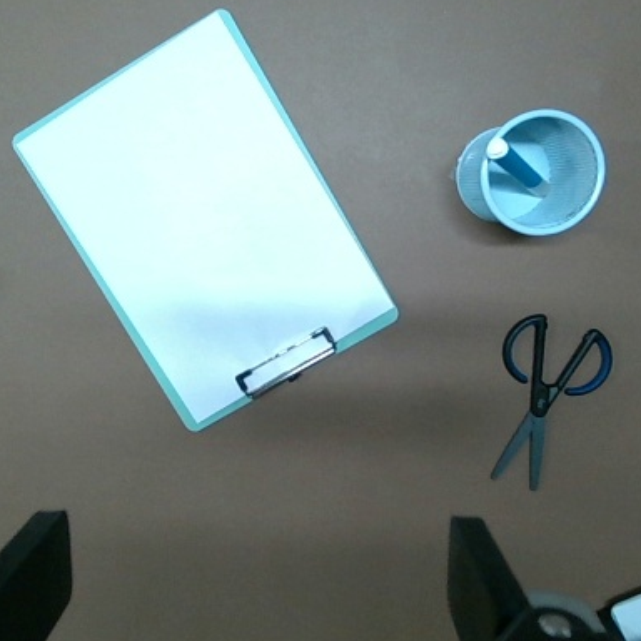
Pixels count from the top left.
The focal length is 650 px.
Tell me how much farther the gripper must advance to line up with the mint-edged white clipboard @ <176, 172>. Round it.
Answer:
17 inches.
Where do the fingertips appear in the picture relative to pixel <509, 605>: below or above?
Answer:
Above.
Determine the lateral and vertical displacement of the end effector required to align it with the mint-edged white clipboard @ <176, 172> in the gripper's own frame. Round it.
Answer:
4 inches left, 5 inches up.
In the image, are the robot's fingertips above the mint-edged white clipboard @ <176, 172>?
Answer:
No.
